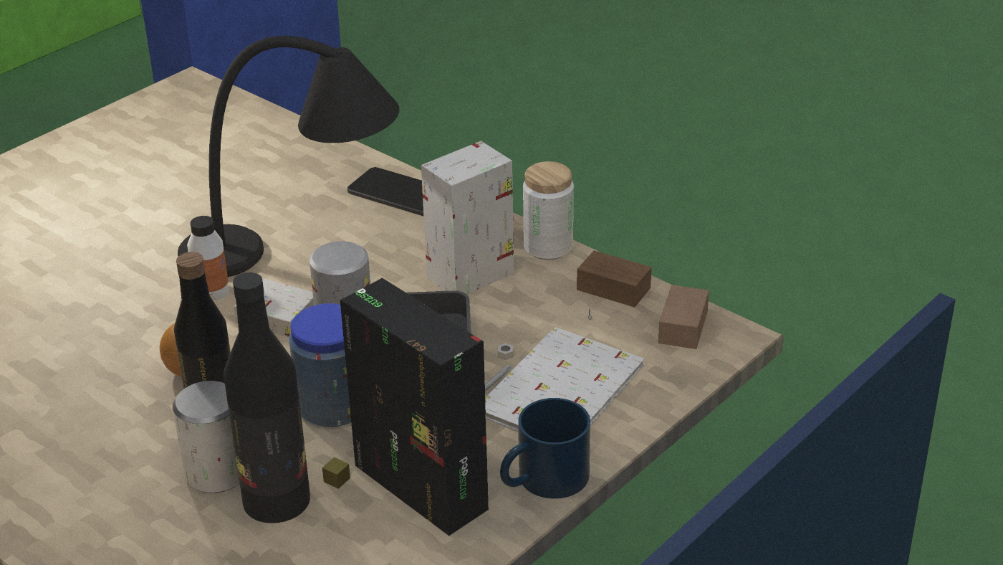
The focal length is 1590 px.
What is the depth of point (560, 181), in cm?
211.2
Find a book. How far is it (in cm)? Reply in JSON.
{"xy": [563, 377], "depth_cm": 195.1}
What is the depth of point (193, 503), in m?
1.79
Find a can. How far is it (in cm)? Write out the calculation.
Position in the image: (205, 437)
Edges: (196, 383), (213, 493)
Apparent span = sqrt((213 - 196)^2 + (493 - 383)^2) = 111 px
Real span: about 12.6 cm
Depth = focal length * real span / apparent span = 1590 * 12.6 / 111 = 180.5 cm
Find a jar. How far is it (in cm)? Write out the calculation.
Position in the image: (548, 210)
Edges: (548, 161), (548, 259)
Apparent span = 259 - 161 = 98 px
Real span: about 13.3 cm
Depth = focal length * real span / apparent span = 1590 * 13.3 / 98 = 215.8 cm
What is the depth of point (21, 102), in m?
4.26
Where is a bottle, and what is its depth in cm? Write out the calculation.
Position in the image: (264, 413)
Edges: (227, 401), (298, 393)
Apparent span = sqrt((298 - 227)^2 + (401 - 393)^2) = 71 px
Real span: about 7.5 cm
Depth = focal length * real span / apparent span = 1590 * 7.5 / 71 = 168.0 cm
